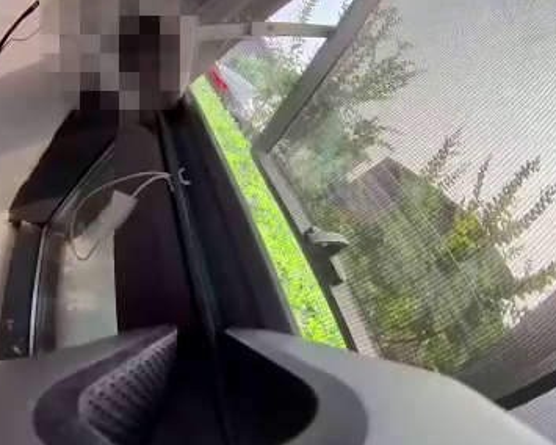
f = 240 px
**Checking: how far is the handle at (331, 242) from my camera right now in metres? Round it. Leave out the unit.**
0.47

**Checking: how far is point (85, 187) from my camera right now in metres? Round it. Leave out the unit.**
0.49

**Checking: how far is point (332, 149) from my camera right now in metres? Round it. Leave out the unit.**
0.51

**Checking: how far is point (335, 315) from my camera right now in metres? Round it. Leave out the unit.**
0.43

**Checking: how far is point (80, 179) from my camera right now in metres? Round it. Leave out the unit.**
0.47

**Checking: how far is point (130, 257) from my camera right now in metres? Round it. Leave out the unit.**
0.11

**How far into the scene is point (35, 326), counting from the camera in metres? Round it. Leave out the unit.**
0.38

